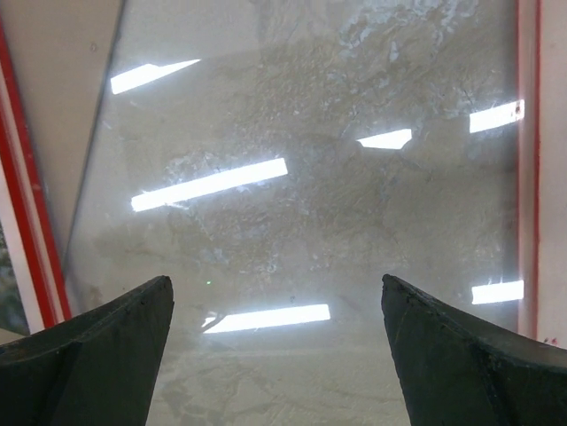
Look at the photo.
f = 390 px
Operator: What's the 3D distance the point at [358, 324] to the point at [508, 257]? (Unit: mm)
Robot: 90 mm.
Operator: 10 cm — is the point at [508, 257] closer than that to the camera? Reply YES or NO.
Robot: NO.
